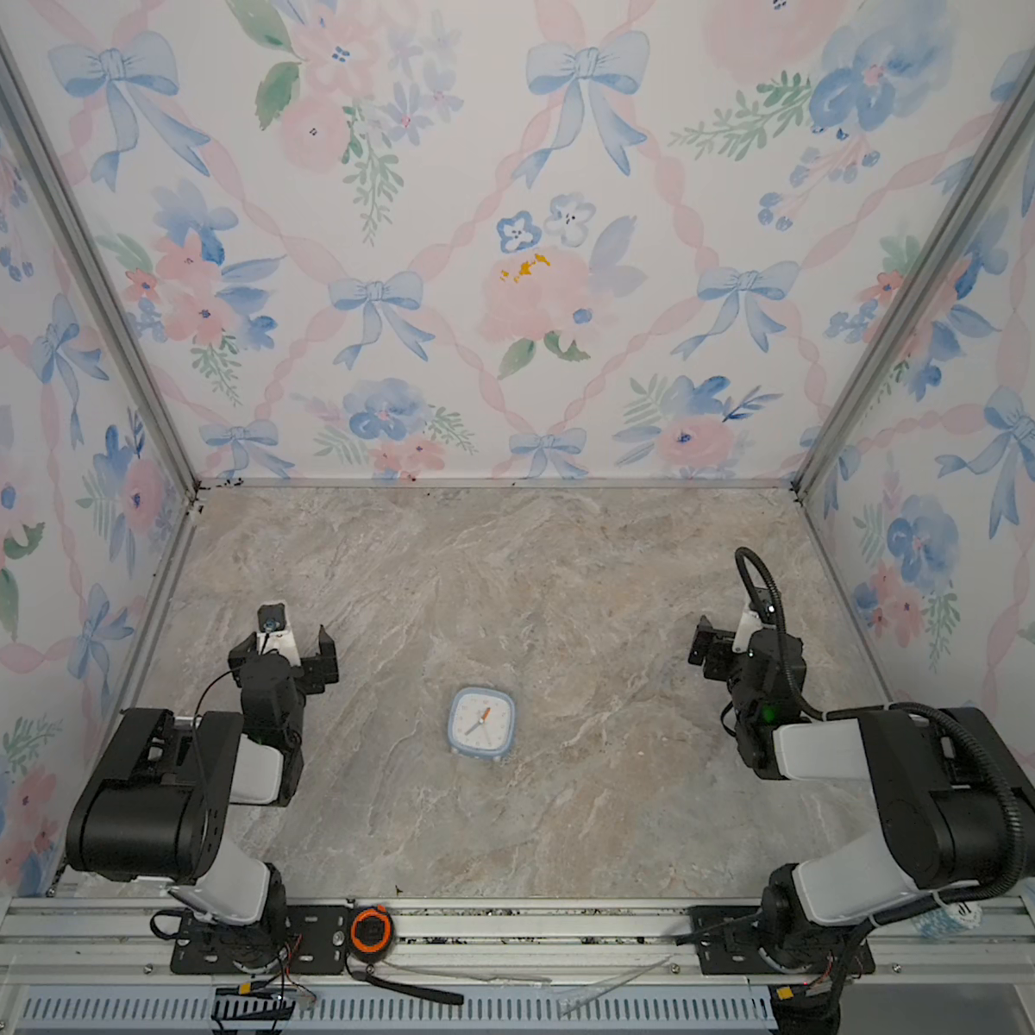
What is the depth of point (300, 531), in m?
1.163
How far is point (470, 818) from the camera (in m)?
0.852
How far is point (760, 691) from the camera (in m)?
0.753
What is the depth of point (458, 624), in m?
1.042
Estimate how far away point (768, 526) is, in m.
1.178
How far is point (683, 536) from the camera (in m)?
1.162
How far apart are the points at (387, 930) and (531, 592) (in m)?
0.543
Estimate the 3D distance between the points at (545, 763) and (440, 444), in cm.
60.5
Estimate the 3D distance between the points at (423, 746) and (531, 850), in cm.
19.9
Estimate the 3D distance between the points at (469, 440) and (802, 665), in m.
0.693
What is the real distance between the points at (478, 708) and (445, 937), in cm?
28.0
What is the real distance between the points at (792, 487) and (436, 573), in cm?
72.9
